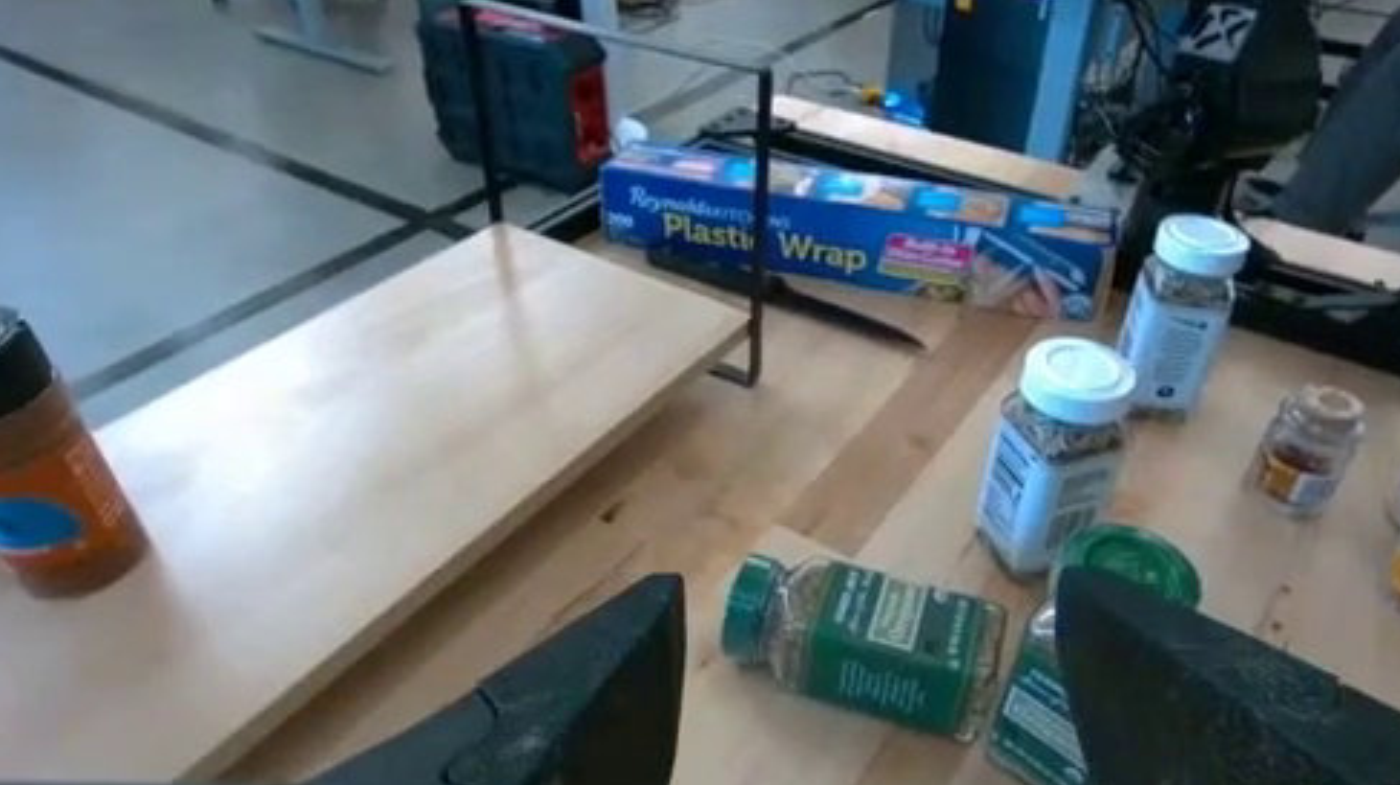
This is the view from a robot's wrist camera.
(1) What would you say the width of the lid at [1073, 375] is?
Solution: Approximately 1.7 inches.
